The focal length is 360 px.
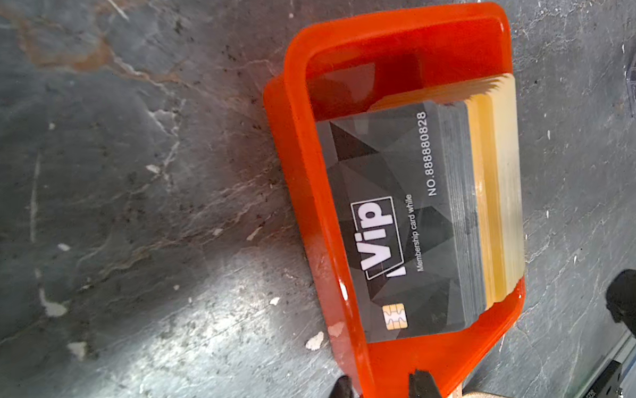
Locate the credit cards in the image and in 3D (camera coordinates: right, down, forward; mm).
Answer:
(399, 218), at (29, 6, 122)

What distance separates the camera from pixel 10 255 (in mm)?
101

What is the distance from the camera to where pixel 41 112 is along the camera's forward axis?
10.0 cm

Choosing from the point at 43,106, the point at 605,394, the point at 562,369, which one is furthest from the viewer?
the point at 605,394

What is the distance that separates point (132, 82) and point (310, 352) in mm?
108

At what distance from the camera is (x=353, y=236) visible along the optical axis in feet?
0.42

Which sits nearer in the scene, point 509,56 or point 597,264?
point 509,56

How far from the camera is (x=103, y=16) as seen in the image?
0.10m

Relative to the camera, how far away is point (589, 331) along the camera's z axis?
0.33m

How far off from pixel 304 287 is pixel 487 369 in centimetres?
16.8

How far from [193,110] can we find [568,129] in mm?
264

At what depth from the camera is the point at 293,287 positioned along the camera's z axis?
141 mm

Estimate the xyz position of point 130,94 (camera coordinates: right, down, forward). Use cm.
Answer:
(-4.9, -2.6, 10.7)

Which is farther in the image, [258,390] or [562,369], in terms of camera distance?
[562,369]

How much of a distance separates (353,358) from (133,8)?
0.361ft

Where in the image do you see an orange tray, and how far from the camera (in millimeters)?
(305, 158), 89 millimeters

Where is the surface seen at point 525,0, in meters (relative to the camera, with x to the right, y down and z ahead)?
(0.124, -0.111, 0.192)

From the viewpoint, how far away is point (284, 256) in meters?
0.14

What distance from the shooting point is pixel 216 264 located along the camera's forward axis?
125 millimetres
